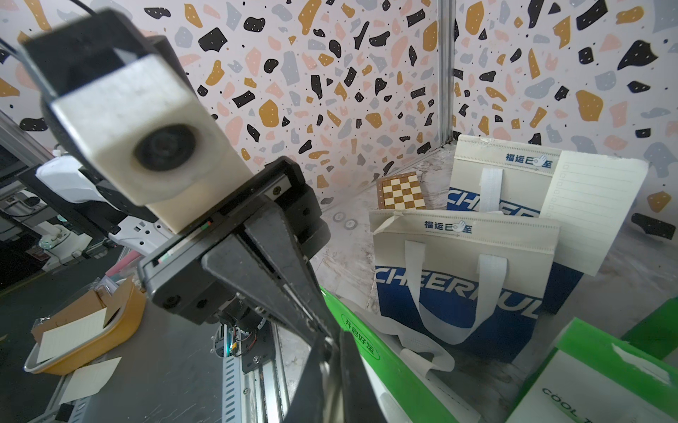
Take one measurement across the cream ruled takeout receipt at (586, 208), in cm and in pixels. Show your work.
Real span ≈ 13.3 cm
Edge pixels: (565, 265), (606, 155)
Apparent span = √((606 − 565)² + (265 − 155)²) = 117 px
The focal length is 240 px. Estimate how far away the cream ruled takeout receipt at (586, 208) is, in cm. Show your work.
Distance = focal length × real span ÷ apparent span = 240 × 13.3 ÷ 117 = 27.3 cm
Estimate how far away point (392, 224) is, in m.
0.304
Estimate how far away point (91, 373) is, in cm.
59.5
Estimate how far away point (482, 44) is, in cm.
60.2
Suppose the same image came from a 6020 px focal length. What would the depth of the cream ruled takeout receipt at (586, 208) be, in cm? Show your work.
Distance = focal length × real span ÷ apparent span = 6020 × 13.3 ÷ 117 = 684.3 cm
